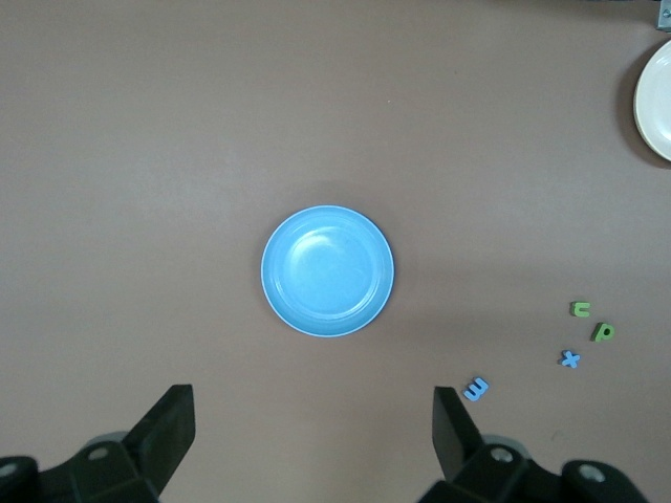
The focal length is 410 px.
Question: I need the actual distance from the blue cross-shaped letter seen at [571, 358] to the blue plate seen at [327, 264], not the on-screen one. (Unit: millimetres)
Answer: around 420 mm

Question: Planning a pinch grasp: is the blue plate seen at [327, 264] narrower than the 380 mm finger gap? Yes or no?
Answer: yes

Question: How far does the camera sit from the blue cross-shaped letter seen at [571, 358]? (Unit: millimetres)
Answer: around 648 mm

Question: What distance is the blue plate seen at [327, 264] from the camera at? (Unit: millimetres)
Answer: around 633 mm

